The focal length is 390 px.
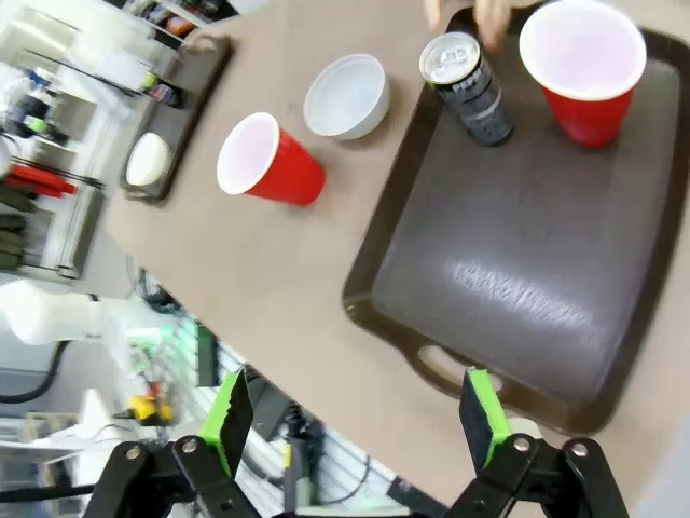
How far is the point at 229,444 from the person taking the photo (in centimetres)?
10.7

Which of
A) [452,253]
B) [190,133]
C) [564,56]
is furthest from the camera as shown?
[190,133]

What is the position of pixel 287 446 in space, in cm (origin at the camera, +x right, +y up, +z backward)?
(-10.1, -28.7, -58.0)

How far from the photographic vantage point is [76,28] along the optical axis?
2408 mm

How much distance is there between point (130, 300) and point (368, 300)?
2.398 feet

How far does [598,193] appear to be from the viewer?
296 millimetres

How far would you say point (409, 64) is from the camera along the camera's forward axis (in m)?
0.44

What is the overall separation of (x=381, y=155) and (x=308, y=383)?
0.28 meters

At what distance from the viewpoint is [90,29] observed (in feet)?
8.22

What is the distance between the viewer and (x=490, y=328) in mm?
340

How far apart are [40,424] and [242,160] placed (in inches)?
105.35

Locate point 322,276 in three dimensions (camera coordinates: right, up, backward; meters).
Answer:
(-0.032, -0.011, -0.461)

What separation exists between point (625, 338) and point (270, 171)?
37.3cm

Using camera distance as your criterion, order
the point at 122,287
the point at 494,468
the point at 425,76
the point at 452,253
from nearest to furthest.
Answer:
the point at 494,468
the point at 425,76
the point at 452,253
the point at 122,287

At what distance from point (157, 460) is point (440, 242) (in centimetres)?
33.4

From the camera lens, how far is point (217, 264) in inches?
23.06

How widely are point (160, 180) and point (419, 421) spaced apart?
0.67m

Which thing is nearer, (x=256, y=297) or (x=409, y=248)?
(x=409, y=248)

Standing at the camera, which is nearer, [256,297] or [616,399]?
[616,399]

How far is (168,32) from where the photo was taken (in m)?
2.39

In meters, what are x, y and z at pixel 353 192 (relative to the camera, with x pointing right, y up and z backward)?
(0.003, 0.089, -0.456)

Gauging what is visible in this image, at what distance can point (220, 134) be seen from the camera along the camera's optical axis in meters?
0.65

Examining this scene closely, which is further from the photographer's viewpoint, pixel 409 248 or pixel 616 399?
pixel 409 248
